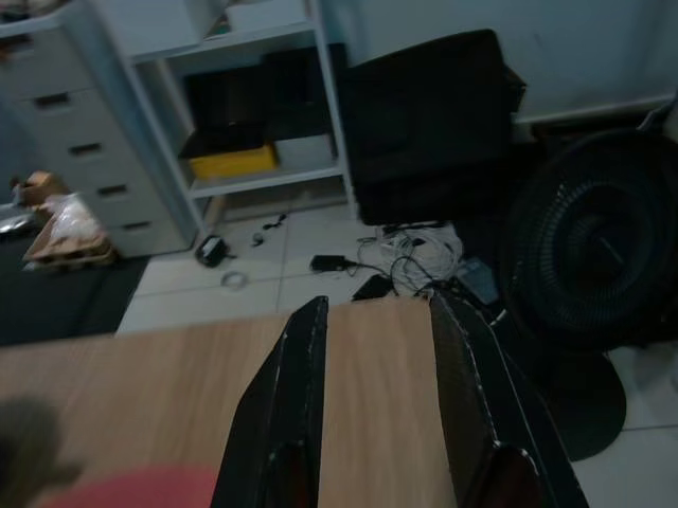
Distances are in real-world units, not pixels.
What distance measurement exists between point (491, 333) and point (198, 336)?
1.027 ft

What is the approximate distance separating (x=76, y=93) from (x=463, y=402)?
126.2 centimetres

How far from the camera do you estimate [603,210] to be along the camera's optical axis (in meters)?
0.635

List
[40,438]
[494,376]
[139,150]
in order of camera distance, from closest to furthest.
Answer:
[494,376] → [40,438] → [139,150]

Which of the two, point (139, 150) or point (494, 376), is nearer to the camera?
point (494, 376)

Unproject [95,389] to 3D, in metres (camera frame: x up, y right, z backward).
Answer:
(-0.109, -0.198, -0.342)

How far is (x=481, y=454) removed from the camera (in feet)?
0.216

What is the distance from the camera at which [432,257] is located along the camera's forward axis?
121.3 cm

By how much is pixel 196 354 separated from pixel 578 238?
56.6cm

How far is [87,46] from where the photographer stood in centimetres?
100.6

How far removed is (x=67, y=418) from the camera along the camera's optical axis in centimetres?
32.9

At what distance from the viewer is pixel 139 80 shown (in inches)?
44.41

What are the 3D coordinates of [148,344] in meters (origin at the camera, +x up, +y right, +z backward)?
(-0.076, -0.163, -0.359)

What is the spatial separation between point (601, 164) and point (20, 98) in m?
1.269

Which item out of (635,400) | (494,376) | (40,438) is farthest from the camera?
(635,400)

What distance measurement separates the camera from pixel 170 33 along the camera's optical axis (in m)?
1.042

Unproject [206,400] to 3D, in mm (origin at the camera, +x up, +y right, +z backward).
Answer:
(-107, -101, -314)

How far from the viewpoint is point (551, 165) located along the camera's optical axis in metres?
0.593

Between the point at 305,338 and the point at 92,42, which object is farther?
the point at 92,42

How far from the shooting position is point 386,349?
32.3 centimetres

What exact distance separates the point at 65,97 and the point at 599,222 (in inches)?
47.37

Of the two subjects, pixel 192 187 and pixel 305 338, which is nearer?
pixel 305 338

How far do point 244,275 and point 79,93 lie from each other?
0.633 m
